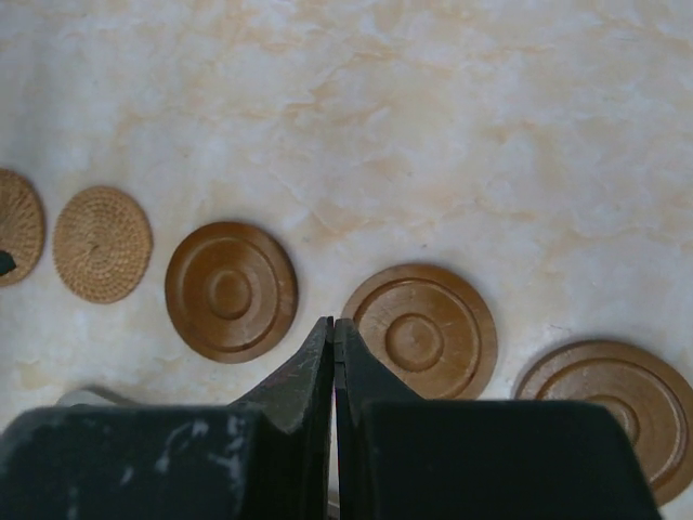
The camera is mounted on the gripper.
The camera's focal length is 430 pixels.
Input: Looking at this photo, what's the depth of the point at (380, 179)? (in m)
Output: 0.304
Input: Which has the larger distance to the camera, the point at (42, 379) or the point at (561, 212)?
Output: point at (42, 379)
Input: Need depth of the point at (125, 113) from the camera. (in m)
Output: 0.352
Input: What distance separates the point at (614, 311) from the point at (125, 113)? (in m)
Output: 0.399
Input: What's the range from the camera to the point at (366, 313)? (in m)
Output: 0.301
Input: Estimate how far the point at (366, 313) lies from the point at (561, 212) in the physical scene. (in m)
Output: 0.146
Input: Are the camera and the point at (614, 311) separated by more than 0.6m? Return a boolean.
Output: false
Input: Tell me how far into the scene the point at (448, 196) sits, measured from the camera. (in m)
Output: 0.293
